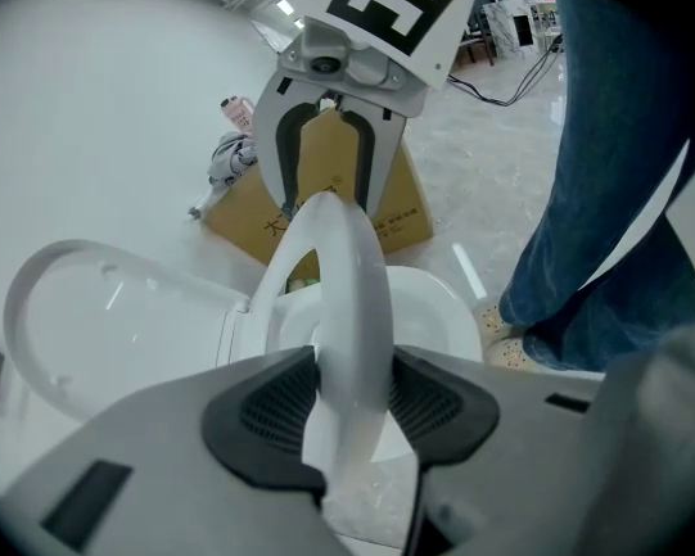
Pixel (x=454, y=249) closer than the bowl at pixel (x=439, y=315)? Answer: Nope.
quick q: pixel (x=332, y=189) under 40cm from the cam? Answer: Nope.
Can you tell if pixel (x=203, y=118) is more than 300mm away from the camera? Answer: Yep.
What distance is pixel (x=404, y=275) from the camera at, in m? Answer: About 0.344m.
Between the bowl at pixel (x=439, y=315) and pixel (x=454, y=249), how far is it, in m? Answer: About 0.591m.
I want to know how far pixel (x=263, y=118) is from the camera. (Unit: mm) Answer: About 101mm.
